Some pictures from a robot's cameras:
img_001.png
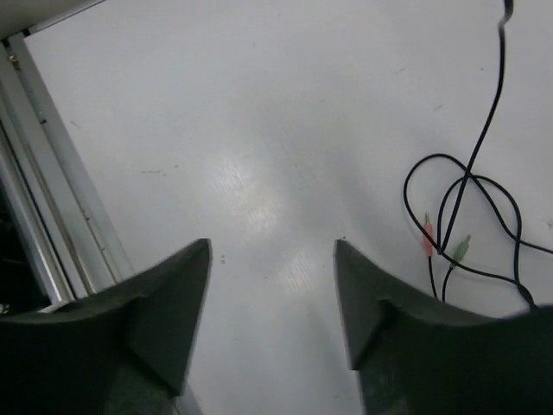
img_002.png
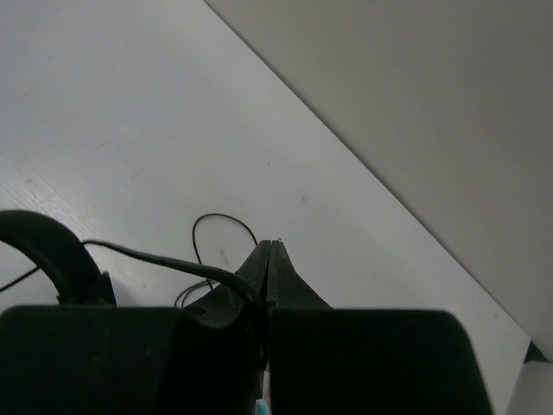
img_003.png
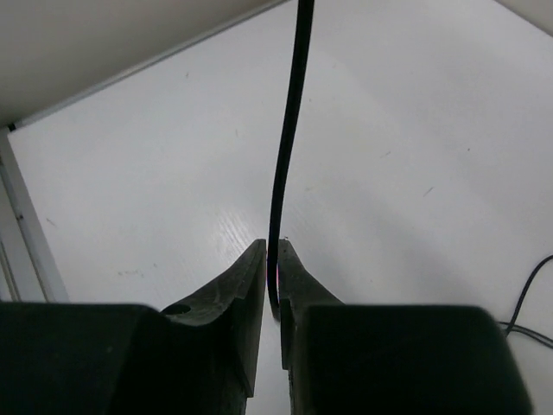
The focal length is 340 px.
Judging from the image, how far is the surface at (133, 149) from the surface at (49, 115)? 0.145 m
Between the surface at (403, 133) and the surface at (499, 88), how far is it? 0.154 m
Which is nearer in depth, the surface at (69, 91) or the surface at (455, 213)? the surface at (455, 213)
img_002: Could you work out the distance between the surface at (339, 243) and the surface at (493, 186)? 0.248 m
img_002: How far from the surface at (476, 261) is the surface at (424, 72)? 0.374 m
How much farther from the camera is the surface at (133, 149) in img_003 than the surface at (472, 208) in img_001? 0.066 m
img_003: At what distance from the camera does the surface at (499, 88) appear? 0.440 m
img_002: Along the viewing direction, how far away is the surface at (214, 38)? 0.610 m
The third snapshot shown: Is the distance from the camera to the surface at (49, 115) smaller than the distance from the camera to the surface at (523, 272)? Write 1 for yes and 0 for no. 0
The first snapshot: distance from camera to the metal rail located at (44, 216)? 0.371 m
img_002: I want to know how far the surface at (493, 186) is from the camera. 0.494 m
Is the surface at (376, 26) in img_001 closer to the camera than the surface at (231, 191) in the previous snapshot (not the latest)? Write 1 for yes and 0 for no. 1
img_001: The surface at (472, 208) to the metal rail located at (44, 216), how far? 0.463 m
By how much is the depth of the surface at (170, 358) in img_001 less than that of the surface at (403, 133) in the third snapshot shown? 0.317 m
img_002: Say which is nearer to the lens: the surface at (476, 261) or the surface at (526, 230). the surface at (526, 230)
